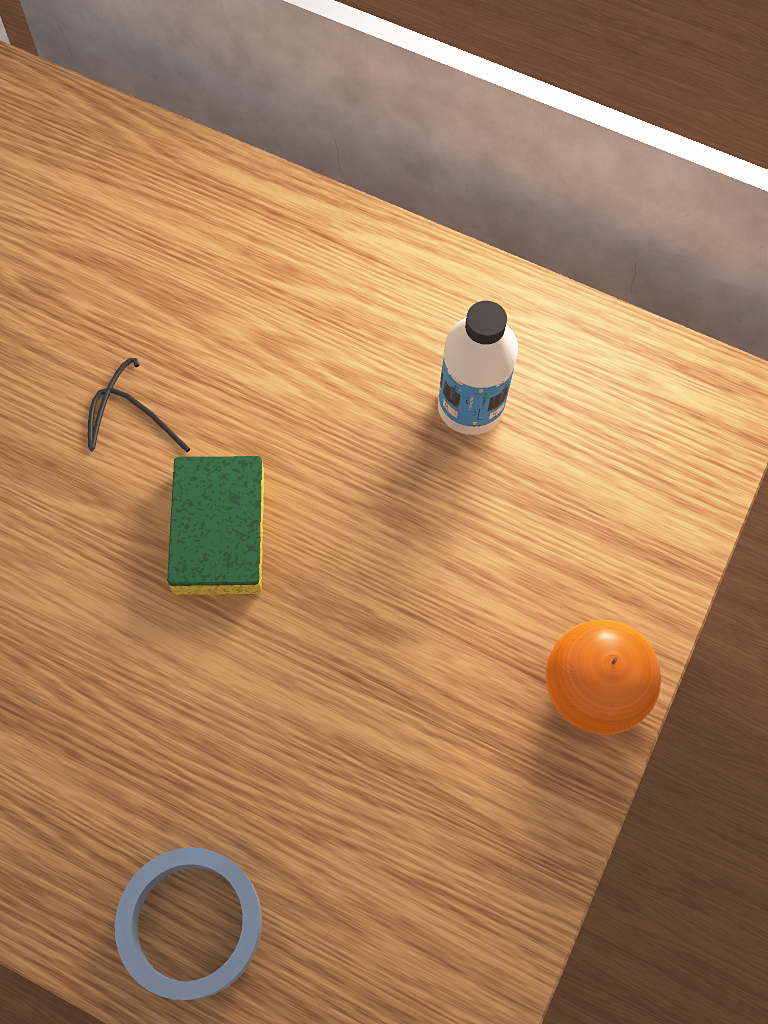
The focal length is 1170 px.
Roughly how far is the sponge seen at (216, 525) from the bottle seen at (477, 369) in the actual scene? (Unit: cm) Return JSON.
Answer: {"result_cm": 23.5}
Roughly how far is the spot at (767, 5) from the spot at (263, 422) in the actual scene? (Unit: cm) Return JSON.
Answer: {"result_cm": 178.8}
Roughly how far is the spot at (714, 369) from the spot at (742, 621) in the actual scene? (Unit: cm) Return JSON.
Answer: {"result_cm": 87.0}
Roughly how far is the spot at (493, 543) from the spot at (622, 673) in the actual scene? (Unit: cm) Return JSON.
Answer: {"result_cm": 16.8}
